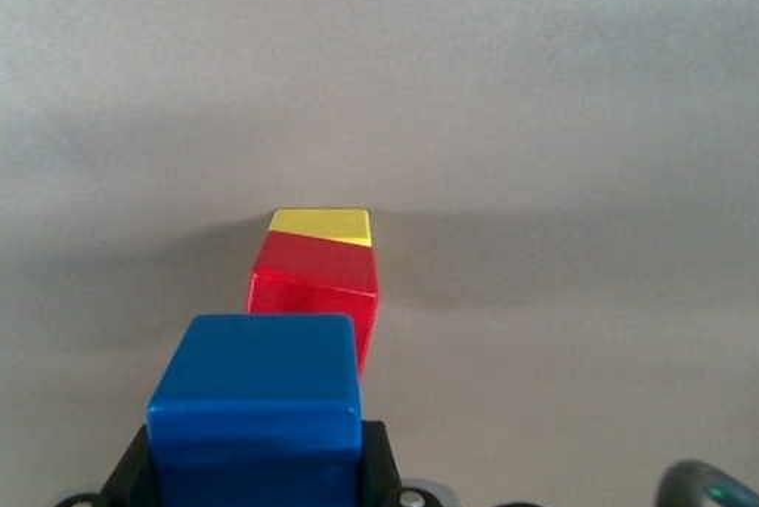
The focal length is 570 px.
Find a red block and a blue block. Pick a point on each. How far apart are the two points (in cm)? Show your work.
Red block: pixel (316, 296), depth: about 21.5 cm
Blue block: pixel (253, 460), depth: about 13.2 cm
Gap in the image plane: about 3.4 cm
Depth gap = 21.5 - 13.2 = 8.3 cm
Straight-line distance = sqrt(gap in the image plane^2 + depth gap^2) = sqrt(3.4^2 + 8.3^2) = 9.0 cm
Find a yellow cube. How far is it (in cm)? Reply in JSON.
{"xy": [322, 226], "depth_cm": 28.0}
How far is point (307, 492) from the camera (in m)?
0.13
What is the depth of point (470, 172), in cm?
29.3
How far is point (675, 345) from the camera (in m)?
0.32
